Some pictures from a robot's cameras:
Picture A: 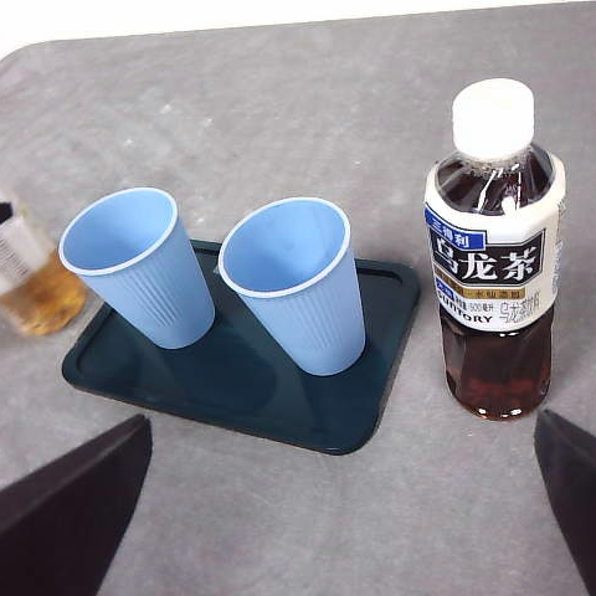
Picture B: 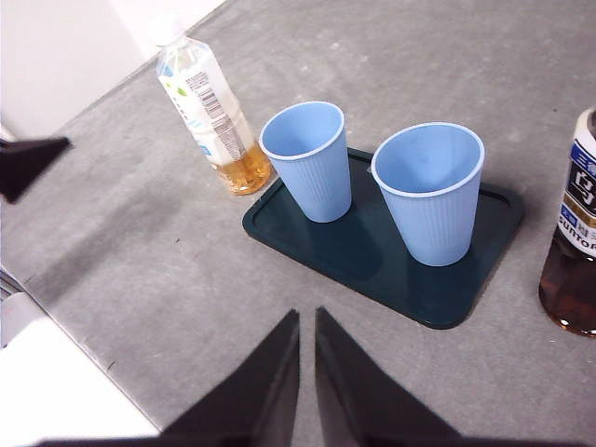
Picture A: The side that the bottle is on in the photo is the right.
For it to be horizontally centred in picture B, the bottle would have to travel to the right.
